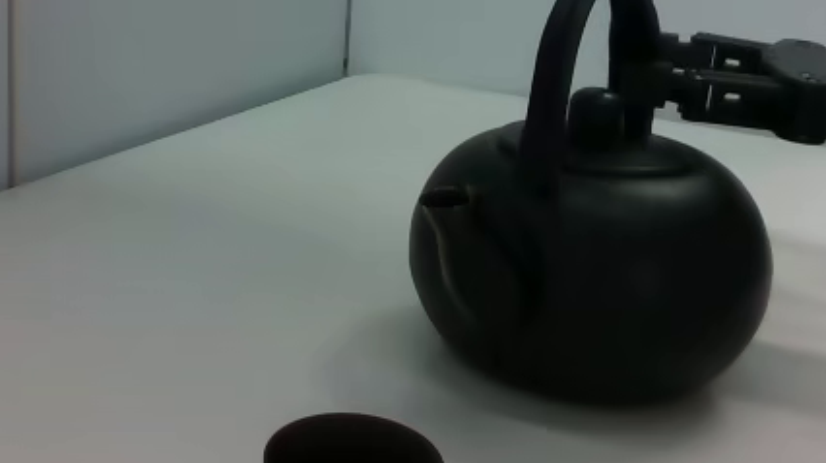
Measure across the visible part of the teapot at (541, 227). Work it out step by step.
Real span: about 11.6 cm
Endpoints: (417, 289), (697, 151)
Span in pixels = sqrt((697 - 417)^2 + (289 - 151)^2) = 312 px
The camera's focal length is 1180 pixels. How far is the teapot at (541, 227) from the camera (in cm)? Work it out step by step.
Depth = focal length * real span / span in pixels = 1180 * 11.6 / 312 = 43.9 cm
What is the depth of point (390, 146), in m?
0.77
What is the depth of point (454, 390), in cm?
44.2
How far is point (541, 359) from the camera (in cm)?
41.3
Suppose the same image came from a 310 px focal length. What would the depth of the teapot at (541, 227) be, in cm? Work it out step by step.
Depth = focal length * real span / span in pixels = 310 * 11.6 / 312 = 11.5 cm
